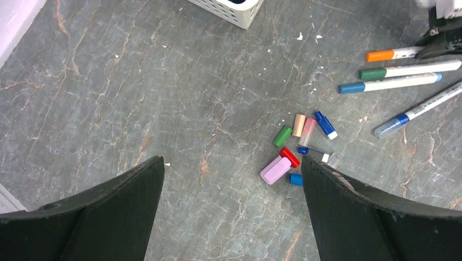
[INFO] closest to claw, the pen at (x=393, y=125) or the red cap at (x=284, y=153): red cap
